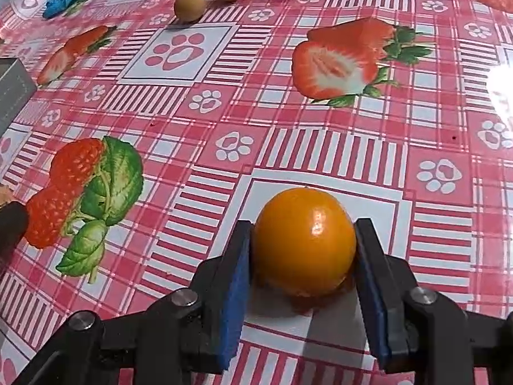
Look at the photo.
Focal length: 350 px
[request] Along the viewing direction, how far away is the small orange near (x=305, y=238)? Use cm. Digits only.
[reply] 10.0
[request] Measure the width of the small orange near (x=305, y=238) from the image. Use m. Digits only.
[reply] 0.032
